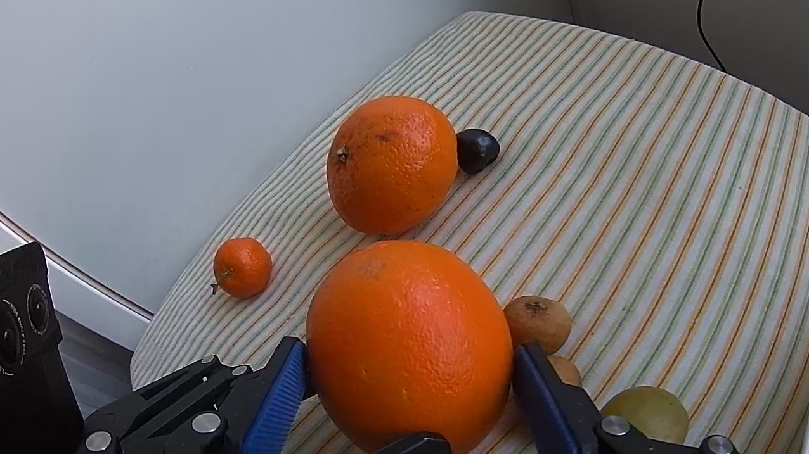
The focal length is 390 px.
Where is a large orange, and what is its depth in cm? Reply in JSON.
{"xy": [407, 334], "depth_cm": 9.5}
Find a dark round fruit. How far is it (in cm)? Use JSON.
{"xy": [478, 149], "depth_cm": 19.5}
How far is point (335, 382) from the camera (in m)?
0.10
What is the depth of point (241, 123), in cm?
27.4
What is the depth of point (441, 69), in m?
0.27
